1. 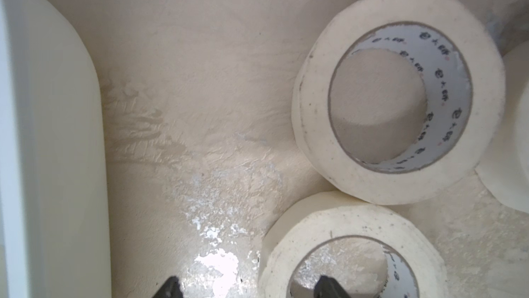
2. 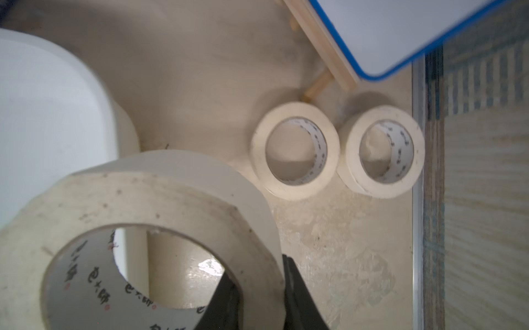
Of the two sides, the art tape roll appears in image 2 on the right.
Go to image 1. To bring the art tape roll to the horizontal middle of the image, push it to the left.
